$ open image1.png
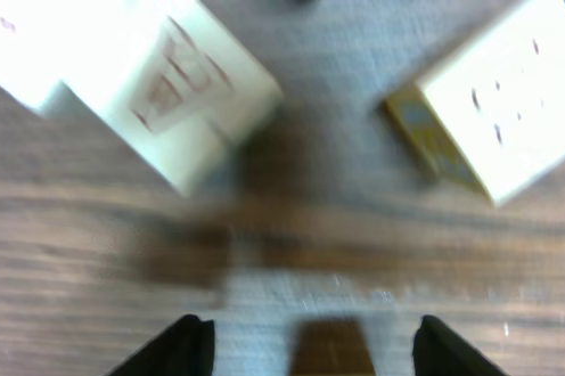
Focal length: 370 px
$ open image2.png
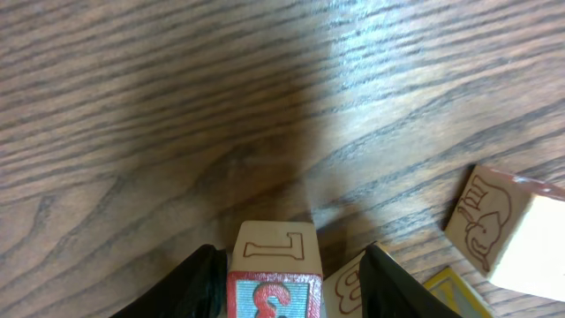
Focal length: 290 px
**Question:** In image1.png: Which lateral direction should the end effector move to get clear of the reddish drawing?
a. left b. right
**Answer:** b

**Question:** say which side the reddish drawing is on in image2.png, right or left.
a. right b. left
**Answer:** a

